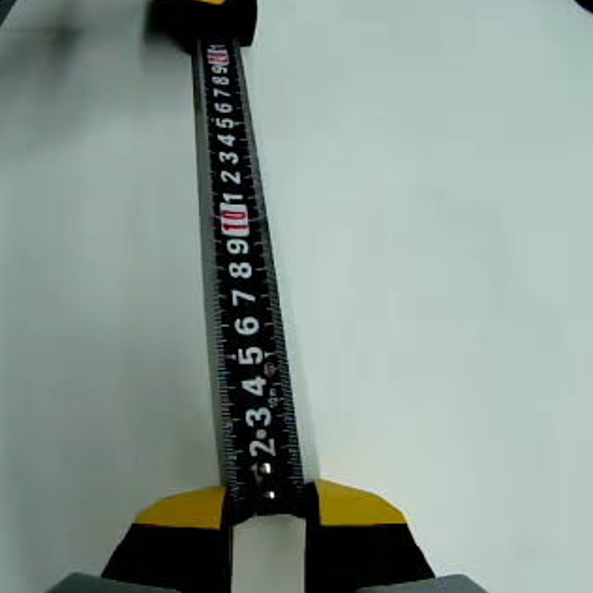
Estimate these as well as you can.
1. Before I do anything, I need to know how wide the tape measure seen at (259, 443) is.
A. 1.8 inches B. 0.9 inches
B
